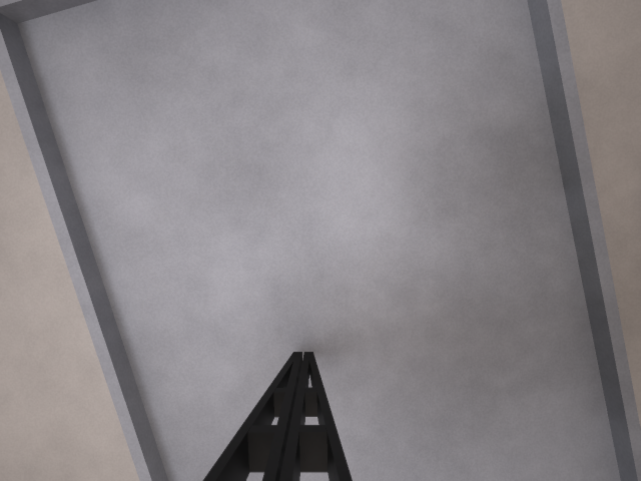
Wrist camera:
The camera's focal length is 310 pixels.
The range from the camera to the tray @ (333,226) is 12 cm.
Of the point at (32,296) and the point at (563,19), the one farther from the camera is the point at (32,296).
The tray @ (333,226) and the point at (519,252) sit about 7 cm from each other.
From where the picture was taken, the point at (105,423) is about 13 cm away.
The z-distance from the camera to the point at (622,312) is 12 cm.
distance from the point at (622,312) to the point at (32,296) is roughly 24 cm
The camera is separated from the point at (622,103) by 12 cm.
